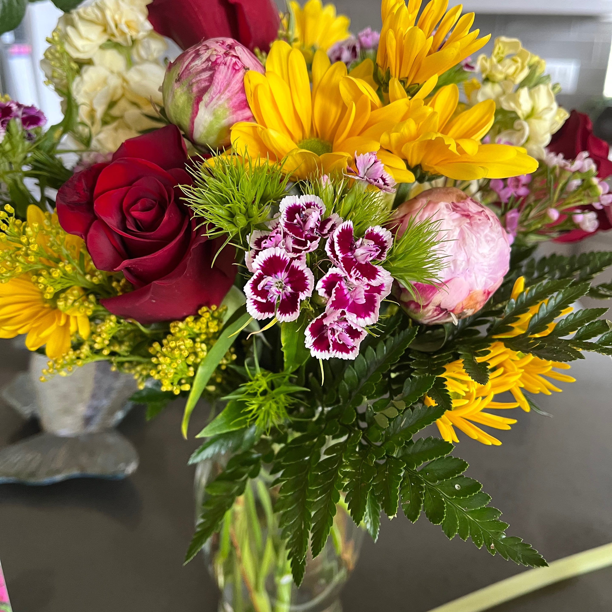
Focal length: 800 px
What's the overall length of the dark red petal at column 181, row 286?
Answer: The span of the dark red petal at column 181, row 286 along its longest direction is 0.052 metres.
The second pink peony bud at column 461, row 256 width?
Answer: Side to side, the width of the second pink peony bud at column 461, row 256 is about 0.052 metres.
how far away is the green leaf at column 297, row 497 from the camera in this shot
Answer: The green leaf at column 297, row 497 appears at a camera distance of 0.336 metres.
